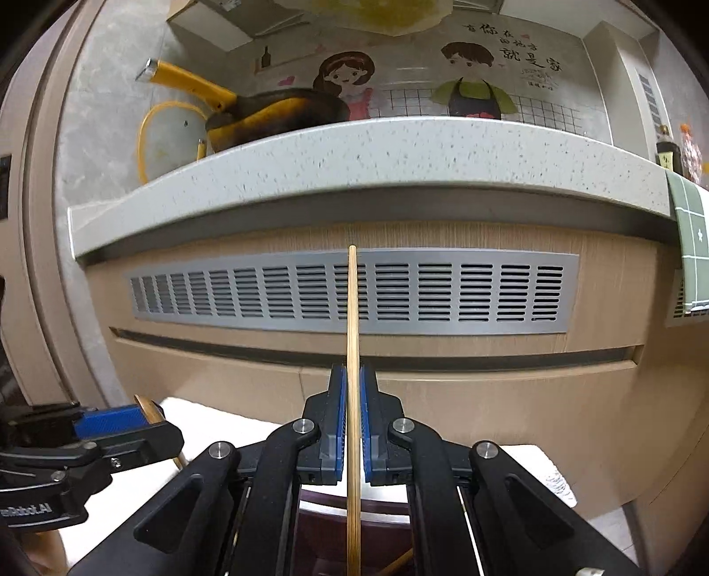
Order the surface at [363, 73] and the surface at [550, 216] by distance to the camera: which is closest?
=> The surface at [550, 216]
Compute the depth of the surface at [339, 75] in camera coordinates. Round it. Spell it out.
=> Sixty-four centimetres
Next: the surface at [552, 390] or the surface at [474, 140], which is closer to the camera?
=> The surface at [474, 140]
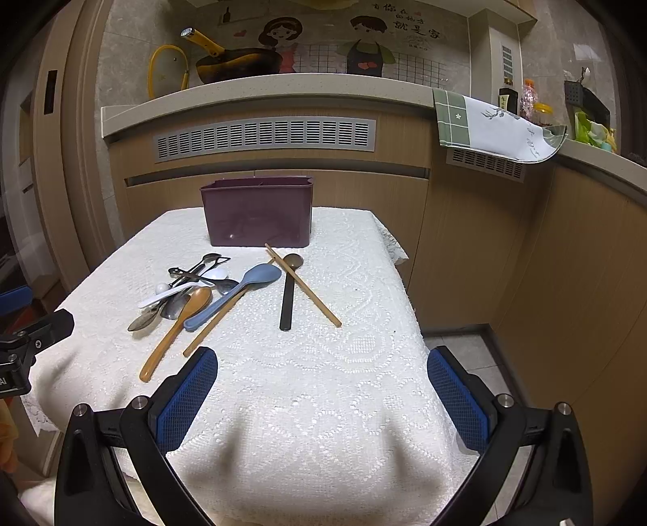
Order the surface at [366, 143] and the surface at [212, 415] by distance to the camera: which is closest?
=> The surface at [212, 415]
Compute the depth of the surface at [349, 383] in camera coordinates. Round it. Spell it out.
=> Twenty centimetres
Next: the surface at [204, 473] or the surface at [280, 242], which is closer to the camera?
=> The surface at [204, 473]
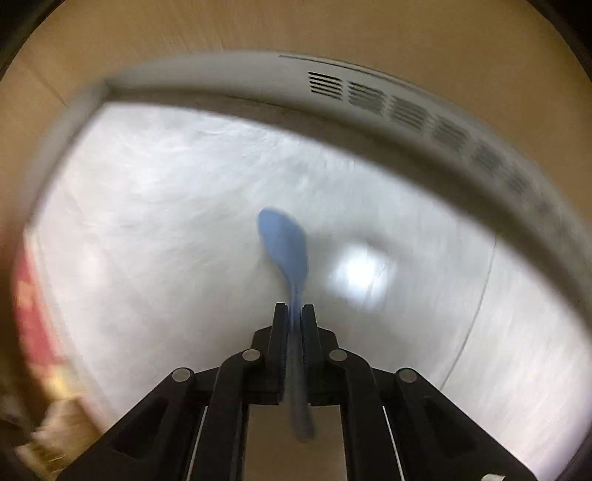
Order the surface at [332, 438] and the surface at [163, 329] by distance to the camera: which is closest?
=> The surface at [332, 438]
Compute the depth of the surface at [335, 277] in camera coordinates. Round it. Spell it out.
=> Fourteen centimetres
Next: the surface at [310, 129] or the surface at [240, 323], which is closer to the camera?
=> The surface at [240, 323]
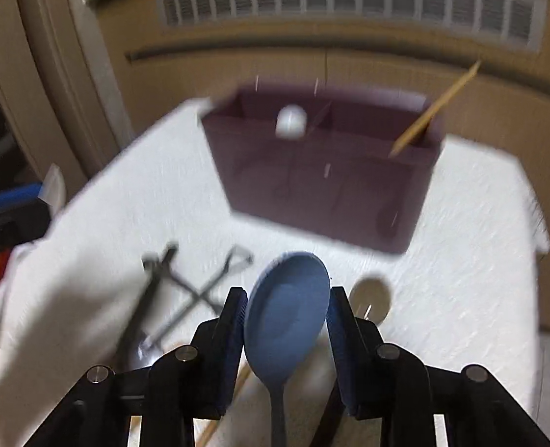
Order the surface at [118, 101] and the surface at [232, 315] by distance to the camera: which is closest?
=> The surface at [232, 315]
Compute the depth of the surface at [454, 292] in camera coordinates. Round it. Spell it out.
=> Twenty-one centimetres
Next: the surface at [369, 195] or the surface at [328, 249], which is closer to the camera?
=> The surface at [369, 195]
